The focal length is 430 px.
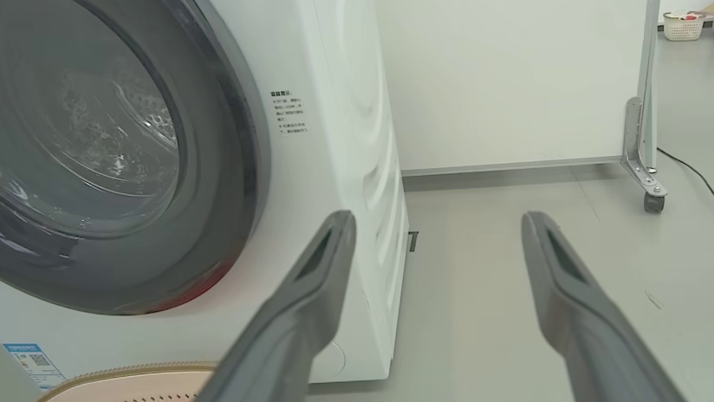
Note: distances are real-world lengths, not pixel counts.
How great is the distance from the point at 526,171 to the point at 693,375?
75.3 centimetres

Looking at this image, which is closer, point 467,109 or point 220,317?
point 220,317

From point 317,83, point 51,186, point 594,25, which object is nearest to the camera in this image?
point 317,83

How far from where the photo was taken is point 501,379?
0.609 meters

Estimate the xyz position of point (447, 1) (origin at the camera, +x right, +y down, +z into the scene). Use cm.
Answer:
(19.8, -44.0, 93.1)

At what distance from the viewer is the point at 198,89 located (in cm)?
42.9

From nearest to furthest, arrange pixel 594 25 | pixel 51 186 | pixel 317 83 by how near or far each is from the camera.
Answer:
pixel 317 83
pixel 51 186
pixel 594 25

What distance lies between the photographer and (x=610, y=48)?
888 mm

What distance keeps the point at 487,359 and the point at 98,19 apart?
651mm

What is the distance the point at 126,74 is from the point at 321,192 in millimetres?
231

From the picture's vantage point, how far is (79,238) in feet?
1.797

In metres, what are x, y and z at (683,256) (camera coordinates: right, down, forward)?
(0.632, 0.106, 0.735)

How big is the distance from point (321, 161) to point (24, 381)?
30.76 inches

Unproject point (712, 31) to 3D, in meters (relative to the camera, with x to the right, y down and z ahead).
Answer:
(2.179, -1.059, 2.329)

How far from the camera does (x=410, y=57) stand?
1.007 meters

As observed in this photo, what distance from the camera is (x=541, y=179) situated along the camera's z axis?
1140 millimetres

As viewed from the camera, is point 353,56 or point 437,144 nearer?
point 353,56

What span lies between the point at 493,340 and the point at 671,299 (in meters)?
0.322

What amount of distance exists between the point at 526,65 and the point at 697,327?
2.126 feet

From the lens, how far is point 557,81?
3.120 feet

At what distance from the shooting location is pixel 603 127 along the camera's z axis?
0.972 m

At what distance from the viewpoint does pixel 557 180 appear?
3.641 ft

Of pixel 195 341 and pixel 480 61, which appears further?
pixel 480 61
